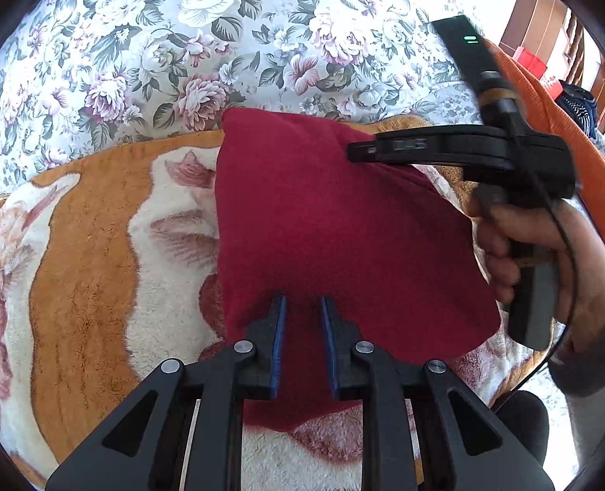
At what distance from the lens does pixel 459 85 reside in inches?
13.40

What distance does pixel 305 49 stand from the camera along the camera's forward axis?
0.275 m

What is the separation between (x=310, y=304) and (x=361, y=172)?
96 mm

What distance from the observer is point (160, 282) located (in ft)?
0.527

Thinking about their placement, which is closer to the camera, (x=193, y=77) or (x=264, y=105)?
(x=193, y=77)

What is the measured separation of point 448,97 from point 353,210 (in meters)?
0.429

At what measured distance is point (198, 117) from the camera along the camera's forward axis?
0.963 ft

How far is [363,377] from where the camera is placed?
0.064 meters

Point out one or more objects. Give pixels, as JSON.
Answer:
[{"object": "orange cushion", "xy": [552, 121]}, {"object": "floral bedspread", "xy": [157, 63]}]

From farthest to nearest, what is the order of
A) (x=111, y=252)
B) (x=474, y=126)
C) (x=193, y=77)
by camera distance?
(x=193, y=77) > (x=111, y=252) > (x=474, y=126)

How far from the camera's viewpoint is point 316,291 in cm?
11.3

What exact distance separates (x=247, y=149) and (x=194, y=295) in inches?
4.52

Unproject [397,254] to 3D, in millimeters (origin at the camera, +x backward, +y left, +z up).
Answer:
(-129, -54, -5)

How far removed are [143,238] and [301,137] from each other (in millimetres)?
161

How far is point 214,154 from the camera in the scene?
270mm

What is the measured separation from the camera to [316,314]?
0.357 ft

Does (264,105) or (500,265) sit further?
(264,105)

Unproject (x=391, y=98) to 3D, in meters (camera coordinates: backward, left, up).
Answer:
(-0.355, -0.163, 0.269)
